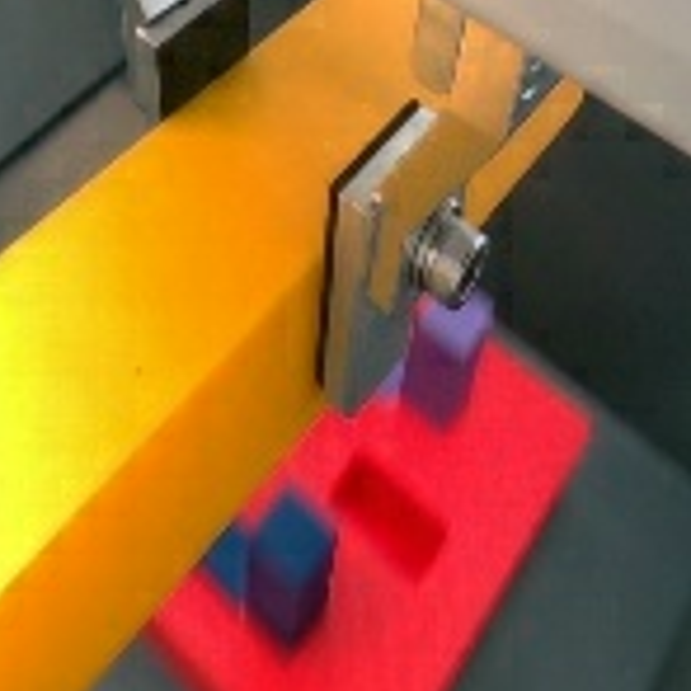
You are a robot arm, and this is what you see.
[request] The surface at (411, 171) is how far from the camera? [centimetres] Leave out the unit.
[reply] 12.7
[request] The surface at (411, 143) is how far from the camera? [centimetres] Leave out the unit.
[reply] 12.9
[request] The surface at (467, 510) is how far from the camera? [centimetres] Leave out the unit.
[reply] 40.8
